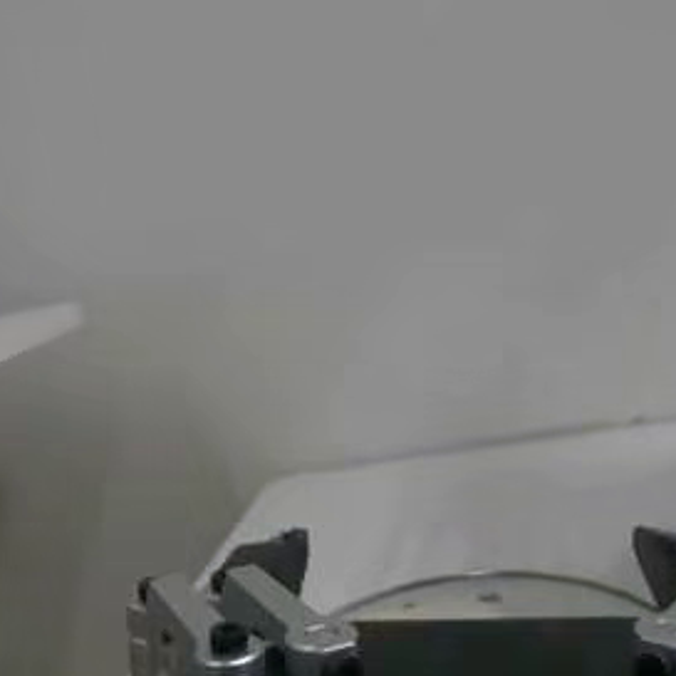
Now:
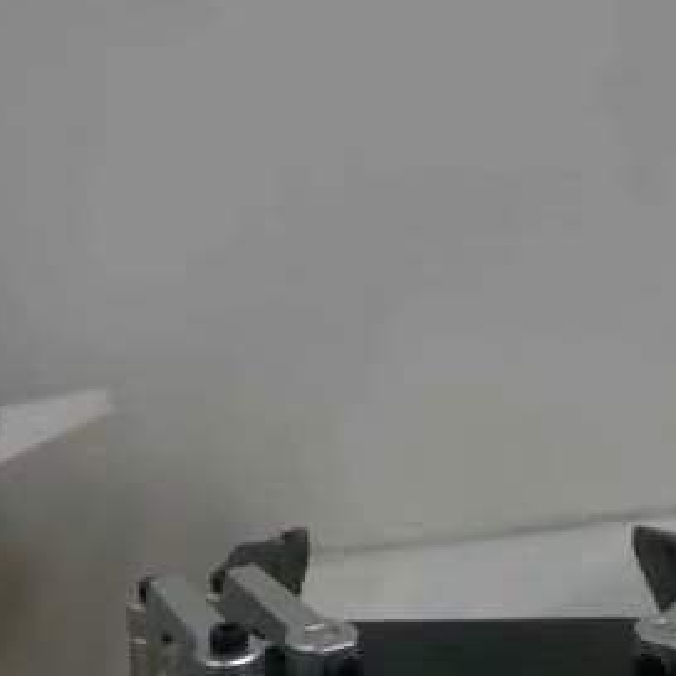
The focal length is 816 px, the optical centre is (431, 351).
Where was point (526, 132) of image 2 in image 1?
[499, 46]
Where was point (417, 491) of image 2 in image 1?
[389, 406]
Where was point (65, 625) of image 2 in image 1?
[40, 542]
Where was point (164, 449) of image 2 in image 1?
[136, 367]
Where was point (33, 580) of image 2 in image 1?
[6, 499]
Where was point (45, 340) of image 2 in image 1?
[10, 257]
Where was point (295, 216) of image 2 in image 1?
[266, 130]
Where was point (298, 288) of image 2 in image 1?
[269, 204]
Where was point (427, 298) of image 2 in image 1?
[399, 214]
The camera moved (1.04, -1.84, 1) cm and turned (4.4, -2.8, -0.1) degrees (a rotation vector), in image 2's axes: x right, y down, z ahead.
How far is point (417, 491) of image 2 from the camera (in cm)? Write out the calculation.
Match in image 1: (389, 406)
Lens distortion: small
Without the rotation = (389, 406) rotated by (-4.4, 2.8, 0.1) degrees = (429, 469)
Shift in y = 469 − 491 = -22 px
Pixels from centre = 469 − 351 = 118 px
Depth = (focal length × move down − pixels from centre × move ahead) / shift = (816 × (-1.84) − 118 × 1) / (-22) = (-1501.44 − 118) / (-22) = -1619.44 / (-22) = 73.6 cm
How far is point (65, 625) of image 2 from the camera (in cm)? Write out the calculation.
Match in image 1: (40, 542)
Lens distortion: small
Without the rotation = (40, 542) rotated by (-4.4, 2.8, 0.1) degrees = (80, 604)
Shift in y = 604 − 625 = -21 px
Pixels from centre = 604 − 351 = 253 px
Depth = (focal length × move down − pixels from centre × move ahead) / shift = (816 × (-1.84) − 253 × 1) / (-21) = (-1501.44 − 253) / (-21) = -1754.44 / (-21) = 83.5 cm
